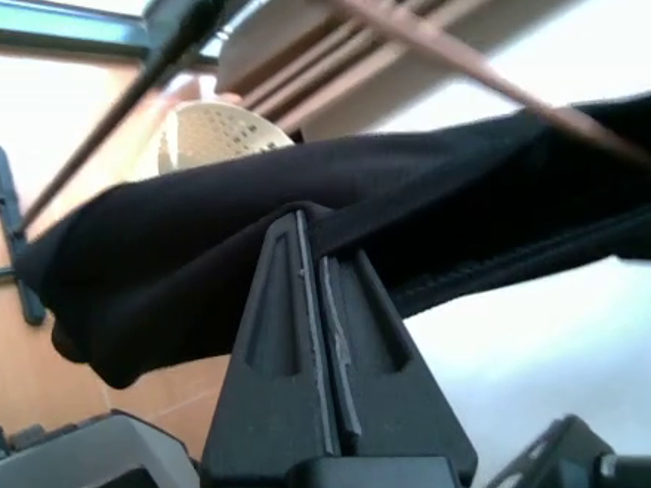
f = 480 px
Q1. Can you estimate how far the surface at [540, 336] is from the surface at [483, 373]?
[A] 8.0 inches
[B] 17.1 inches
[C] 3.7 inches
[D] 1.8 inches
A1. [A] 8.0 inches

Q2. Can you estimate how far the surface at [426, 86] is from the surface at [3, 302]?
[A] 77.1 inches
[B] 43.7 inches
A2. [B] 43.7 inches

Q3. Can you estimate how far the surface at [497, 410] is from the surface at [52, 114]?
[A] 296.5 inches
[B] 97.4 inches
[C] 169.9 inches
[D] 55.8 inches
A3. [D] 55.8 inches

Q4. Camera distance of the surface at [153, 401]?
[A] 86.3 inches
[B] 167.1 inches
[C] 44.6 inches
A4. [C] 44.6 inches

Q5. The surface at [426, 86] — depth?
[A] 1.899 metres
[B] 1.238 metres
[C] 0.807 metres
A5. [B] 1.238 metres

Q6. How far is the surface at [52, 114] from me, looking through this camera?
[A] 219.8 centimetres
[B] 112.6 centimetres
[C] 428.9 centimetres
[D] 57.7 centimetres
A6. [B] 112.6 centimetres

